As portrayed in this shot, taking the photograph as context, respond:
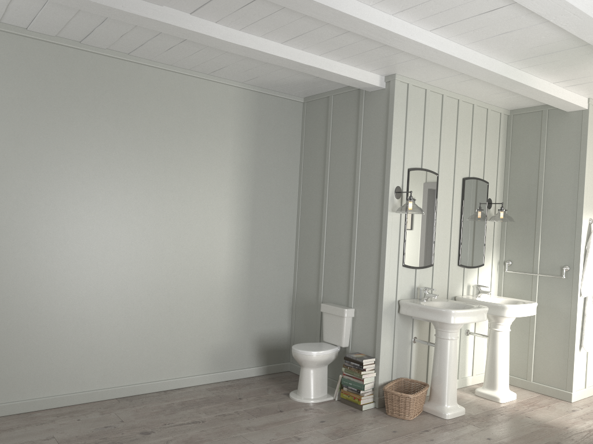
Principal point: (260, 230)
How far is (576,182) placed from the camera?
472cm

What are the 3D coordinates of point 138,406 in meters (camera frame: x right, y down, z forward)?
(-0.96, 1.38, 4.00)

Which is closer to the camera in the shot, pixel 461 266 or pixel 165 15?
pixel 165 15

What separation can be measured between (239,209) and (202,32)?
186cm

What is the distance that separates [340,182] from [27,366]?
3.00 meters

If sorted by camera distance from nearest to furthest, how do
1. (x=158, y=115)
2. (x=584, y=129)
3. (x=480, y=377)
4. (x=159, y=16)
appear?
(x=159, y=16) < (x=158, y=115) < (x=584, y=129) < (x=480, y=377)

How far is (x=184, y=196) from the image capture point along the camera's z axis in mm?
4454

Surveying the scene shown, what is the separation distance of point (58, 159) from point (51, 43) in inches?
33.5

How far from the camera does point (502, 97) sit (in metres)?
4.79

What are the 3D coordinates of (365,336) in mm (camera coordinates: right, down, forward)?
(898, 921, 4406)

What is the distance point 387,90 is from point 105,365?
324 cm

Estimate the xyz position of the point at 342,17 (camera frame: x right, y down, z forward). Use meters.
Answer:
(0.47, -1.22, 2.93)

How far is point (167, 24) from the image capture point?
125 inches

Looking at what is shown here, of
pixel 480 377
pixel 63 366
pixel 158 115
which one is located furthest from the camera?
pixel 480 377

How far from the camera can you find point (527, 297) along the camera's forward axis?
5.04 metres

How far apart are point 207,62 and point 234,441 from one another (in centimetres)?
291

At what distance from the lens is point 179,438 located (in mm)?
3460

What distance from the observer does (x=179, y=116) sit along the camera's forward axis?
14.4 ft

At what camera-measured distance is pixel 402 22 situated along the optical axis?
3145 mm

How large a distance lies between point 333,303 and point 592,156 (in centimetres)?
276

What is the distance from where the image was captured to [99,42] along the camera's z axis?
3.84 m

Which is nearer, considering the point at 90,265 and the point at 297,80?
the point at 90,265
